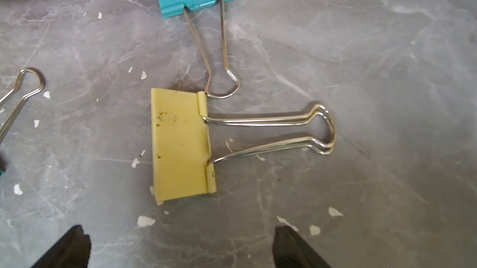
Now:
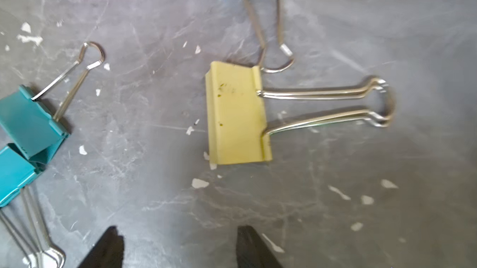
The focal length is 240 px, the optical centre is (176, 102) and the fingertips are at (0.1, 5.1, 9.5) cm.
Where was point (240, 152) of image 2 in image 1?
[184, 185]
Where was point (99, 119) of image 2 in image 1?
[37, 153]
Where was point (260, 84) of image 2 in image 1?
[205, 111]
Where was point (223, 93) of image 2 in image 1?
[162, 123]
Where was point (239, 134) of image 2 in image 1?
[183, 165]
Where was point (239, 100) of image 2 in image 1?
[181, 128]
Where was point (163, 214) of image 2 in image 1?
[106, 259]
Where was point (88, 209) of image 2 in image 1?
[23, 257]
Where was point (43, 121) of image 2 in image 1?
out of view
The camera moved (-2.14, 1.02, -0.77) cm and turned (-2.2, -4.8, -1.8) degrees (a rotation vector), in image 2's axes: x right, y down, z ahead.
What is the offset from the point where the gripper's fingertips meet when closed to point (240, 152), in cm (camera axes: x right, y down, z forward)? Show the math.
In image 1: (184, 185)
Lens distortion: small
Without the rotation = (184, 185) rotated by (2.2, 4.8, 1.8) degrees = (202, 176)
Shift in x = 202 − 240 = -38 px
Pixels from centre = 202 − 176 = 26 px
Depth = (focal length × move right − pixels from centre × move ahead) ÷ shift = (240 × (-2.14) − 26 × (-0.77)) ÷ (-38) = (-513.6 − (-20.02)) ÷ (-38) = -493.58 ÷ (-38) = 13.0 cm
Right of the camera ≈ 3.5 cm
Down from the camera ≈ 2.5 cm
From the fingertips = (right, down, depth) − fingertips = (3.5, 2.5, 13.0) − (0.1, 5.1, 9.5) = (3.4, -2.6, 3.5) cm
Between the fingers? no
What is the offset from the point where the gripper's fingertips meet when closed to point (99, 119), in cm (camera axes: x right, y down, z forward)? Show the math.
In image 1: (37, 153)
Lens distortion: small
Without the rotation = (37, 153) rotated by (2.2, 4.8, 1.8) degrees = (62, 138)
Shift in x = 62 − 99 = -37 px
Pixels from centre = 62 − 176 = -114 px
Depth = (focal length × move right − pixels from centre × move ahead) ÷ shift = (240 × (-2.14) − (-114) × (-0.77)) ÷ (-37) = (-513.6 − 87.78) ÷ (-37) = -601.38 ÷ (-37) = 16.3 cm
Right of the camera = (x − centre x) × depth ÷ focal length = (99 − 176) × 16.3 ÷ 240 = -5.2 cm
Down from the camera = (y − centre y) × depth ÷ focal length = (119 − 102) × 16.3 ÷ 240 = 1.2 cm
From the fingertips = (right, down, depth) − fingertips = (-5.2, 1.2, 16.3) − (0.1, 5.1, 9.5) = (-5.3, -3.9, 6.8) cm
Between the fingers? no
